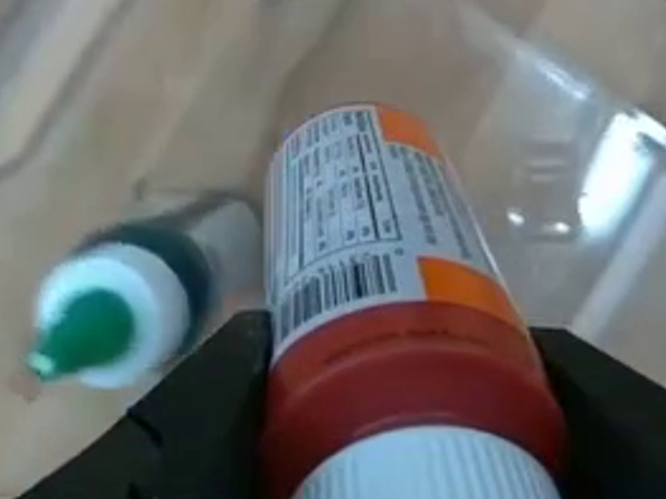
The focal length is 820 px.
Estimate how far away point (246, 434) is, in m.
0.076
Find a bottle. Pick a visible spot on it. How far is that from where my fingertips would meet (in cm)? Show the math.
Where the fingertips would meet: pixel (407, 354), depth ≈ 11.0 cm
Bottle: pixel (411, 447), depth ≈ 7.1 cm
Forward = object depth - fingertip depth = 7.1 - 11.0 = -3.9 cm
Right of the fingertips ≈ -0.3 cm
Down from the fingertips ≈ 0.1 cm
Total distance = √(forward² + right² + down²) = √((-3.9)² + (-0.3)² + 0.1²) = 3.9 cm
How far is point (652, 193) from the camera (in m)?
0.247
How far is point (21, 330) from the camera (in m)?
0.272
